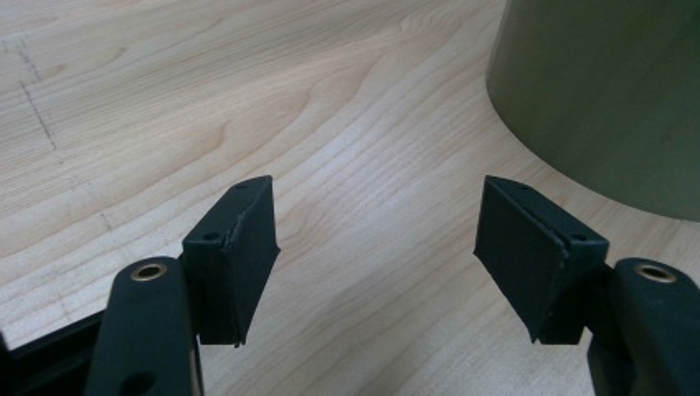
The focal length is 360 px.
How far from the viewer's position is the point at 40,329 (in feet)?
0.38

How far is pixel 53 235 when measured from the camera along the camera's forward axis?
135 millimetres

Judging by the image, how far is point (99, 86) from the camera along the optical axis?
190mm

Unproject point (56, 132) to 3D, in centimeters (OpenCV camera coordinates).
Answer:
(-13.8, -3.1, 16.7)

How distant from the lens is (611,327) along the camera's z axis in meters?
0.07

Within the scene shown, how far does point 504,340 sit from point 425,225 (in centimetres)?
5.1

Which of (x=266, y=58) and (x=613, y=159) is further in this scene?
(x=266, y=58)

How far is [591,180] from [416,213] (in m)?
0.09

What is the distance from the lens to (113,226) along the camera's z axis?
0.14 meters

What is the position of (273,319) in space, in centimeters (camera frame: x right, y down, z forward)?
(-2.6, 4.1, 12.2)

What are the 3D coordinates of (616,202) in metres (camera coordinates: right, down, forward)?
(0.123, 0.002, 0.164)

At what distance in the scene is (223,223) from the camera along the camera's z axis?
0.07 meters

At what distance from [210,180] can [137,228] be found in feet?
0.11

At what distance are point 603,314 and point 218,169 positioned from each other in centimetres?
14.6

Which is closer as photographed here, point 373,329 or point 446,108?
point 373,329

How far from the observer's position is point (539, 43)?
0.16 meters

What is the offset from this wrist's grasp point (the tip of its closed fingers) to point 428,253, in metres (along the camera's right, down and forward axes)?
(0.021, 0.014, 0.028)

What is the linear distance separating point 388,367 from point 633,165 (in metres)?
0.13

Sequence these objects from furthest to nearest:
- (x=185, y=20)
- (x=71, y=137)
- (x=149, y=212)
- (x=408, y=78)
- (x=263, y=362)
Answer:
(x=185, y=20), (x=408, y=78), (x=71, y=137), (x=149, y=212), (x=263, y=362)

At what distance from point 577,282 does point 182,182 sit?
147 mm

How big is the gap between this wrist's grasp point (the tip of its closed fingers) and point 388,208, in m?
0.04

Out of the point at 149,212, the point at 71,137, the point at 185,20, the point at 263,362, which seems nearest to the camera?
the point at 263,362

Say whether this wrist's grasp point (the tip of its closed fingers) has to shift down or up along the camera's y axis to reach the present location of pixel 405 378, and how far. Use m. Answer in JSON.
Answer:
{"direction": "down", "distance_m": 0.050}

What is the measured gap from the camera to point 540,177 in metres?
0.17

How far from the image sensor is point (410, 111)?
19.3 centimetres

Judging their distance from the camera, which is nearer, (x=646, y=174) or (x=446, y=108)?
(x=646, y=174)

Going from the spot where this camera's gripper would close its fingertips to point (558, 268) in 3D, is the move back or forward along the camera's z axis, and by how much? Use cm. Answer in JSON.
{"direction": "back", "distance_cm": 4.3}
